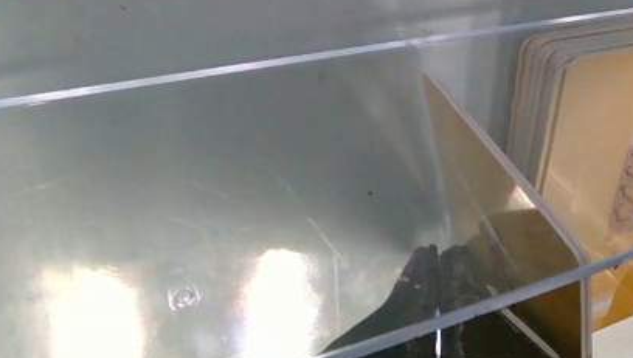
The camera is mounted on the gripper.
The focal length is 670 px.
lens-to-spot at column 483, row 48 distance (cm): 12.7
the spot at column 193, row 78 observed depth (cm): 11.2
depth reading for the spot at column 249, row 192 (cm): 12.7
the spot at column 62, row 271 depth estimate (cm): 12.3
greater camera distance (the spot at column 481, row 312, the spot at column 321, row 298): spot at column 321, row 298
real distance the spot at column 249, row 192 to the spot at column 225, row 168 (cm): 0.7
Distance (the spot at column 321, row 298, the spot at column 62, row 271) (cm): 5.1
